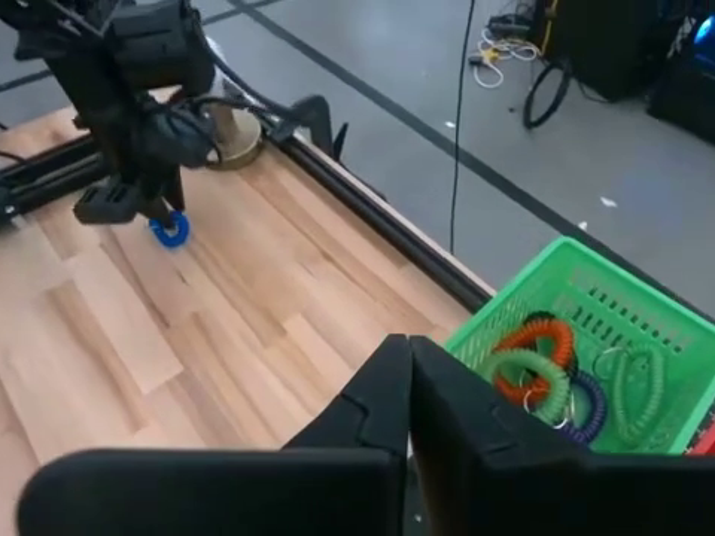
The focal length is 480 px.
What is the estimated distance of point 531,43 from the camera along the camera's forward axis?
7.856 ft

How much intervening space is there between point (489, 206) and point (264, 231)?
1325 millimetres

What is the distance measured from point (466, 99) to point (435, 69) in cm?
27.9

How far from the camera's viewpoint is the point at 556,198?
5.782ft

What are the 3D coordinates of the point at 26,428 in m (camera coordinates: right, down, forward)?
(-0.289, 0.140, 0.422)

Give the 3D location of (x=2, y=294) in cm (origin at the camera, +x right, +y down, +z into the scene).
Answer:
(-37.3, 2.7, 51.0)

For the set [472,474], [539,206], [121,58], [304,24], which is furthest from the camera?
[304,24]

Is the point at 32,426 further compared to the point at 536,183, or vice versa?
the point at 536,183

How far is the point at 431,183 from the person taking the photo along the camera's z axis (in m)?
1.813

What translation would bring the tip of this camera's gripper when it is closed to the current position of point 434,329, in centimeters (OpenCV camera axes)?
(6.4, 4.2, 37.1)

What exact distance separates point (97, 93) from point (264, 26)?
2.494 metres

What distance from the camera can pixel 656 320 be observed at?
10.88 inches

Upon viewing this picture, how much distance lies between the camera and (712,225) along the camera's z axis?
1.671 m

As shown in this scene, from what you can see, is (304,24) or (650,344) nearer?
(650,344)

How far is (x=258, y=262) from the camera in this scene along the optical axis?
0.533 m

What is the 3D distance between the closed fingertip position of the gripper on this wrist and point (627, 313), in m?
0.233

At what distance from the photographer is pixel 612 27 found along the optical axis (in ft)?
6.397

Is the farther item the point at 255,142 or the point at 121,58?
the point at 255,142

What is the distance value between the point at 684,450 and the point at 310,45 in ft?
8.527

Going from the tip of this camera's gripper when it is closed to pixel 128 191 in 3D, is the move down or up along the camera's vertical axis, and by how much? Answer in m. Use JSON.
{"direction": "up", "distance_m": 0.089}

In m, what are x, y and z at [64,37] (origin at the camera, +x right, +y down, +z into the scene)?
(-0.228, -0.180, 0.379)

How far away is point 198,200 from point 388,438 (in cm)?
57.9

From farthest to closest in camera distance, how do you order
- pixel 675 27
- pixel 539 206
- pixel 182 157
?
pixel 675 27 > pixel 539 206 > pixel 182 157

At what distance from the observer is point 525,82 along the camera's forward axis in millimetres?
2243

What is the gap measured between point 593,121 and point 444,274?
6.279 feet

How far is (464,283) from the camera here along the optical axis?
497 mm

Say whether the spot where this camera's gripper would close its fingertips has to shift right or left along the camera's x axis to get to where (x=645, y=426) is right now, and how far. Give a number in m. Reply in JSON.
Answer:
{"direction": "right", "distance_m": 0.147}
